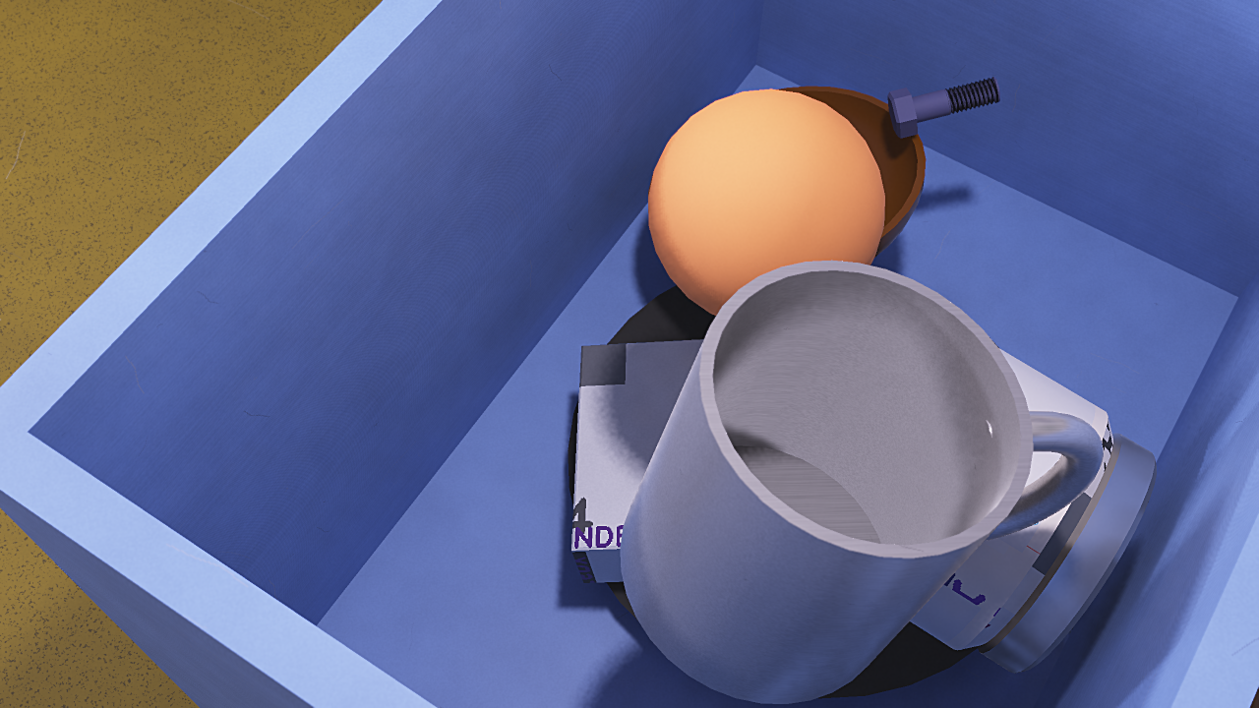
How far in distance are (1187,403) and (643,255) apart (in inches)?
8.94

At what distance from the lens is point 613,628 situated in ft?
1.651

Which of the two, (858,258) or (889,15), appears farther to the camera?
(889,15)

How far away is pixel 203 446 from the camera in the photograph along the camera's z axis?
0.370 metres

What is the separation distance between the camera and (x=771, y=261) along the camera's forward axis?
0.360 meters

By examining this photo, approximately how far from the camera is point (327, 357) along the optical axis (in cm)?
40.7

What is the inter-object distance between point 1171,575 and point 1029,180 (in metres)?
0.273

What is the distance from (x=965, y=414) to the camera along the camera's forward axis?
0.337 meters

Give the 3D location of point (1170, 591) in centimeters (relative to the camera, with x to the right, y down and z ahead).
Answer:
(13.6, 6.0, 34.5)

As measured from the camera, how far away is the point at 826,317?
34.3 centimetres

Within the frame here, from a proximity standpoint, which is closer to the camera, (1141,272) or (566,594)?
(566,594)

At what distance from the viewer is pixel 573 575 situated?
513mm

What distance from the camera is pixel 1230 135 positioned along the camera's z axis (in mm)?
513

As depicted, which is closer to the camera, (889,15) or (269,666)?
(269,666)

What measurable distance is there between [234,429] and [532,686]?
0.549 feet

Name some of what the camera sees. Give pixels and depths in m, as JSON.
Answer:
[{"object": "ball", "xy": [762, 194], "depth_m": 0.356}, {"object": "mug", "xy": [848, 452], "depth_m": 0.383}]

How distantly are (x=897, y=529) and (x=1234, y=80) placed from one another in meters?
0.237

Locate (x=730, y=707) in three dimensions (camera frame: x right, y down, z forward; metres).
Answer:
(0.036, 0.126, 0.489)
